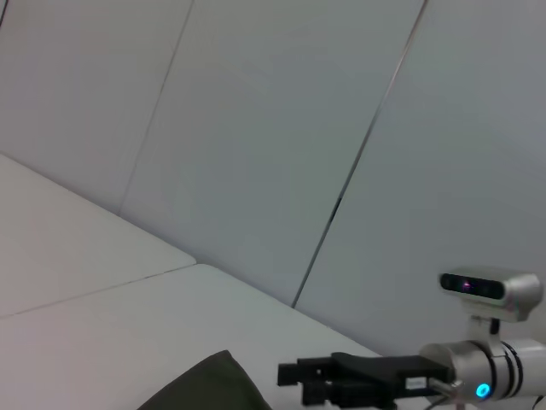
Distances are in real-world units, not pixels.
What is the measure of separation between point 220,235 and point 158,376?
0.418 m

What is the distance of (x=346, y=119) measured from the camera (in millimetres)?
837

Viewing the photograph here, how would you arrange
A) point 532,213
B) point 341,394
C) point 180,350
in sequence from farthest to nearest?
point 532,213 → point 180,350 → point 341,394

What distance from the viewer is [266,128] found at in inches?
34.68

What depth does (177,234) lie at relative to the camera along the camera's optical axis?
0.948 metres

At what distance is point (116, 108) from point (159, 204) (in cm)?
19.6

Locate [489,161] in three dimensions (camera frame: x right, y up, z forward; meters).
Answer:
(0.329, 0.070, 0.776)

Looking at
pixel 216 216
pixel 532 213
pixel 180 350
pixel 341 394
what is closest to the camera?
pixel 341 394

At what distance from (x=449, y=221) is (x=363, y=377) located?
41.6 cm

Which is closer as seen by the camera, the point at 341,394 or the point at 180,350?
the point at 341,394

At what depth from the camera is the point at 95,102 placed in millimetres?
981

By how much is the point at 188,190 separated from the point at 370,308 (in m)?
0.376

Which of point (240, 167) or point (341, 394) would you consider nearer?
point (341, 394)

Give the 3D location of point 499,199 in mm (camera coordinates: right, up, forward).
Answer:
(343, 13, 775)

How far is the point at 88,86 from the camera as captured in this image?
38.69 inches

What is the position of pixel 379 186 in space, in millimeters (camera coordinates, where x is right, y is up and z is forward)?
(179, 35, 829)

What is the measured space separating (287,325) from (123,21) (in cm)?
61.4

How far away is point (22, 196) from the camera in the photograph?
0.871 meters

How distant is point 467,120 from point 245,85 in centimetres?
36.1

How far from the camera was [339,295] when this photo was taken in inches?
33.78

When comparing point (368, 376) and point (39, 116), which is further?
point (39, 116)

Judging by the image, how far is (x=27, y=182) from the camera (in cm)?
95.5

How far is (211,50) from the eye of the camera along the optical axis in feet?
2.962
